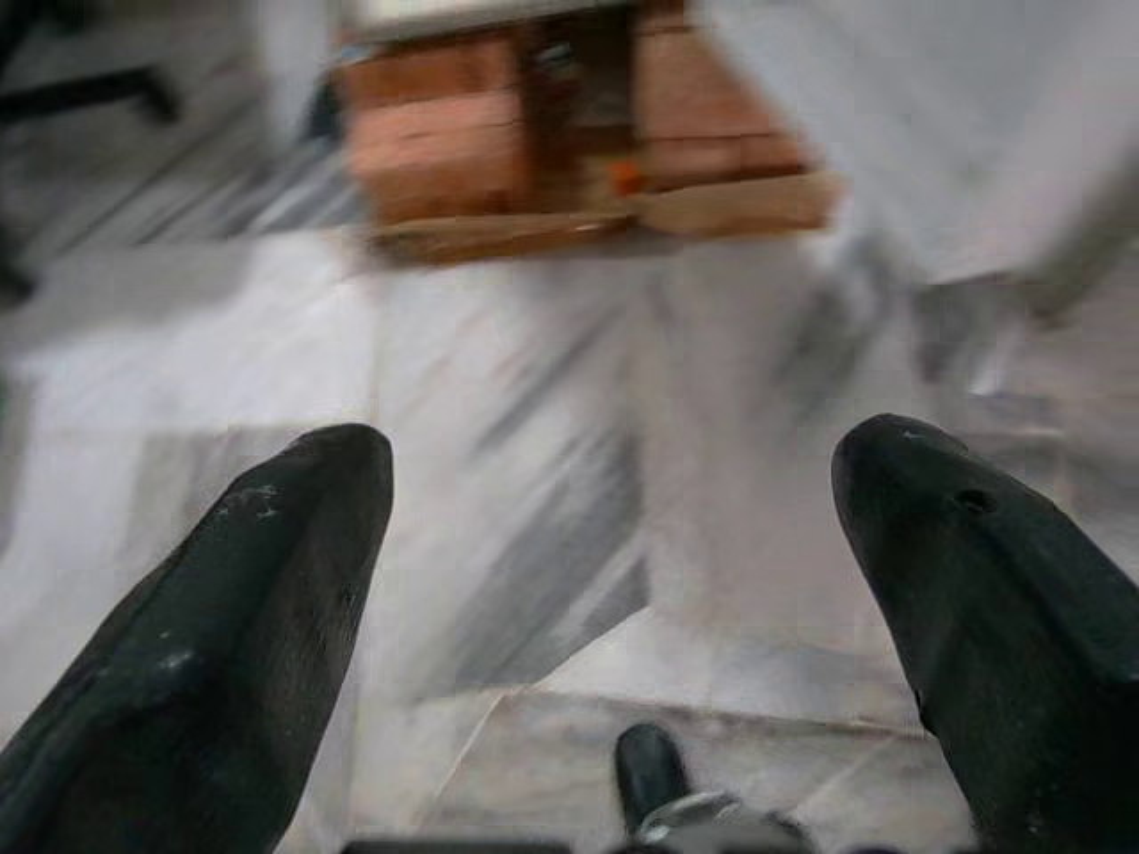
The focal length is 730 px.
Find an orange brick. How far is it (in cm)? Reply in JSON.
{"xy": [678, 164], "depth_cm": 82.0}
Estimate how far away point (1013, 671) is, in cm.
6.4
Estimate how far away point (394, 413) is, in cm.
85.4
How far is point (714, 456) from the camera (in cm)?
78.6
